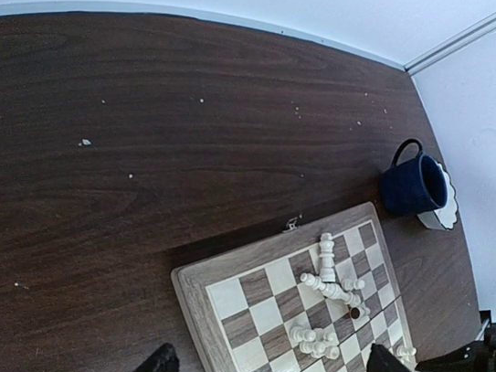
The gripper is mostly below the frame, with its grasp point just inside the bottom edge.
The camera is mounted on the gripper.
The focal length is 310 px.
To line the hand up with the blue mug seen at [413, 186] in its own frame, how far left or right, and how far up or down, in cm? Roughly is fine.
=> Right: 21 cm, then down: 6 cm.
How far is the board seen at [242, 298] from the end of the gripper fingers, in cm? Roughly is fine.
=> Around 19 cm.
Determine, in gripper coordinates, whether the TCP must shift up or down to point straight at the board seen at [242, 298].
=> Down.
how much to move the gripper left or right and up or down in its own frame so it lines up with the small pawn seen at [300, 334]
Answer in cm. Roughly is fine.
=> Right: 3 cm, then down: 16 cm.
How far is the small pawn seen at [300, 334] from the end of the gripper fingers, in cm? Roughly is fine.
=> Around 22 cm.
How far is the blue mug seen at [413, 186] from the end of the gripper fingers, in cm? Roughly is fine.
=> Around 39 cm.
